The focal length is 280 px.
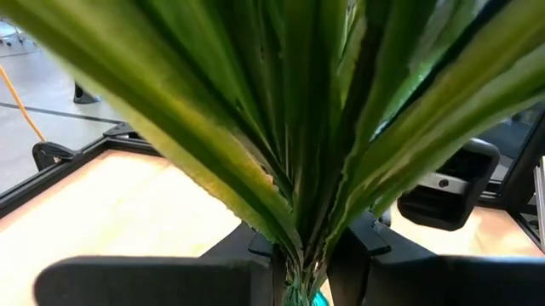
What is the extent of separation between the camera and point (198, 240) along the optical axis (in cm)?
35.6

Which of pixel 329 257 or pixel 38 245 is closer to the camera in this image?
pixel 329 257

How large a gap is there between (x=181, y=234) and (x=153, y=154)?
23.1cm

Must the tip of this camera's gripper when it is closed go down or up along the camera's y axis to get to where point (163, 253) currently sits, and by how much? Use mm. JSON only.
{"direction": "down", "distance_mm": 100}

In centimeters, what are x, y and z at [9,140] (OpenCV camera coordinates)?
(-228.6, -13.0, 235.5)

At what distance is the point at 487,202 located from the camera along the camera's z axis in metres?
0.465

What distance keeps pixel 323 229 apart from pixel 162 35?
0.061m

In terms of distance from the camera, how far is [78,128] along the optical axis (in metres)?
2.699

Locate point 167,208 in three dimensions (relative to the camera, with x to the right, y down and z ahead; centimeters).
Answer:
(-15.8, 7.8, 40.4)

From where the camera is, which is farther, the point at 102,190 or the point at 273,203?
the point at 102,190

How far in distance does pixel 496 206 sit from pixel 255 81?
0.563 m

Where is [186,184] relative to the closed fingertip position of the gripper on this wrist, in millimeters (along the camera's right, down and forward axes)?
(-158, 30, 350)

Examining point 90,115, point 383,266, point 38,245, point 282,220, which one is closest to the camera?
point 383,266

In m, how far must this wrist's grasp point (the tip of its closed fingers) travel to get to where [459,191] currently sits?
0.121

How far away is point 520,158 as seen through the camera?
0.431 meters

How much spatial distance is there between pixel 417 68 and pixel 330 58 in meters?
0.019

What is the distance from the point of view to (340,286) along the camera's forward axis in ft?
0.251

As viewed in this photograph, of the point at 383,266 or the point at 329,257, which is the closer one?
the point at 383,266

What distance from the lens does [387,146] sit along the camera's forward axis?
0.220 feet

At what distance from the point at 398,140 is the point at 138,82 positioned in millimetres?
60

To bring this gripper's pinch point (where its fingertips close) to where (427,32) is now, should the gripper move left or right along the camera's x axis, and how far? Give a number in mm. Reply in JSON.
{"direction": "right", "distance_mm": 21}

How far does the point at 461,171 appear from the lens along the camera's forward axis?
171 millimetres

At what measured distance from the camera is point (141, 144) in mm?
534

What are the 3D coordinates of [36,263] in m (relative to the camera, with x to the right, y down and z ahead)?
(-0.269, 0.121, 0.307)

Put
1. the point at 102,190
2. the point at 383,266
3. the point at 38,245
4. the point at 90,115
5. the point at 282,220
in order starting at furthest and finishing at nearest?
the point at 90,115 > the point at 102,190 > the point at 38,245 > the point at 282,220 > the point at 383,266

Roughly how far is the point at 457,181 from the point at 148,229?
35.3 centimetres

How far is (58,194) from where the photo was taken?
412mm
